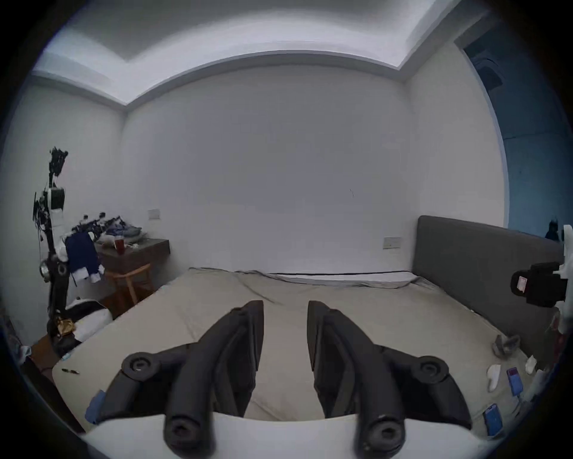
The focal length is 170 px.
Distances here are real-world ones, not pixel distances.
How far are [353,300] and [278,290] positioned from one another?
0.473 m

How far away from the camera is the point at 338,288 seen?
1.064 metres

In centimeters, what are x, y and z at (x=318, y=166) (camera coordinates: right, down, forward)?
(23.2, -46.9, 118.7)

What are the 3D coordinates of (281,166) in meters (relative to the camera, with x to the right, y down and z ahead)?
(-0.037, -0.476, 1.205)

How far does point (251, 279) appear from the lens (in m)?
1.204

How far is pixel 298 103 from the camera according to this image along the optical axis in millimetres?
1112

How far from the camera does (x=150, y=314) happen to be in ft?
2.100

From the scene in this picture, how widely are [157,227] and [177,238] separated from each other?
0.286 m

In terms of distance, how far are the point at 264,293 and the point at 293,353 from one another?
0.503 meters

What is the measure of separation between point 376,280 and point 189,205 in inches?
64.33

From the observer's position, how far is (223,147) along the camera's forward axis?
3.960 ft

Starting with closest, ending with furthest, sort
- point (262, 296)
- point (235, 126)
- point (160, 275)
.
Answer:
point (262, 296), point (235, 126), point (160, 275)

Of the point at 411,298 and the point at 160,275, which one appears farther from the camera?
the point at 160,275

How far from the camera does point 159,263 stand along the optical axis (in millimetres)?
1417

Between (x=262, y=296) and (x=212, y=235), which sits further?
(x=212, y=235)

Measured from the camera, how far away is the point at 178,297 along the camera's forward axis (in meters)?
0.853

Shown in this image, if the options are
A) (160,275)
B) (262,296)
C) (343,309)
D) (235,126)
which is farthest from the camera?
(160,275)

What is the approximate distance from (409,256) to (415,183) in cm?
63.1

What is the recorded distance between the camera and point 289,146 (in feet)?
3.866

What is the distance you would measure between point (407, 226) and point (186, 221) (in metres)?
1.898

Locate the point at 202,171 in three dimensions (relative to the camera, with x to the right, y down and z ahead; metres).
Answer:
(-0.701, -0.492, 1.245)

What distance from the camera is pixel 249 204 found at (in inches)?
49.69

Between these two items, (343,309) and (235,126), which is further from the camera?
(235,126)
